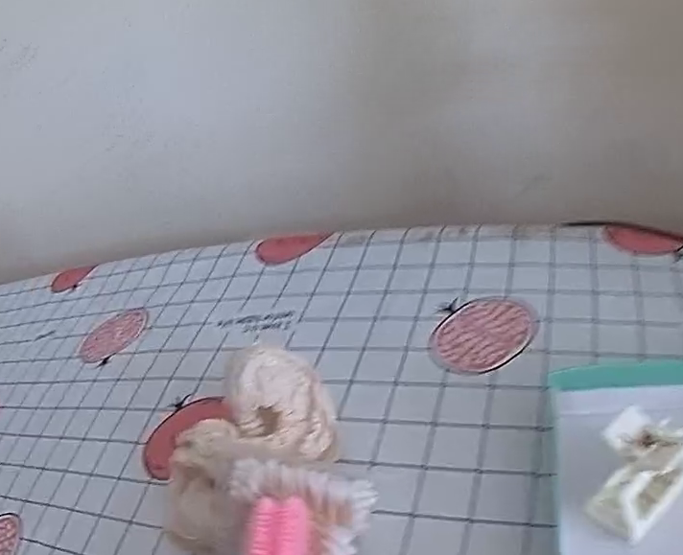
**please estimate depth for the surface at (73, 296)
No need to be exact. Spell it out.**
five hundred ninety-seven millimetres

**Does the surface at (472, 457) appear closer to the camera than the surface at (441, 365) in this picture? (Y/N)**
Y

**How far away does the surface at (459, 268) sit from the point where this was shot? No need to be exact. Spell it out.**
four hundred twenty-one millimetres

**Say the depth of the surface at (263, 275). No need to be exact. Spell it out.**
four hundred ninety-one millimetres

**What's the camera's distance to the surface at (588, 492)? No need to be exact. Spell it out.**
two hundred forty-seven millimetres

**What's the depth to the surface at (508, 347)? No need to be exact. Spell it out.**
three hundred forty-four millimetres

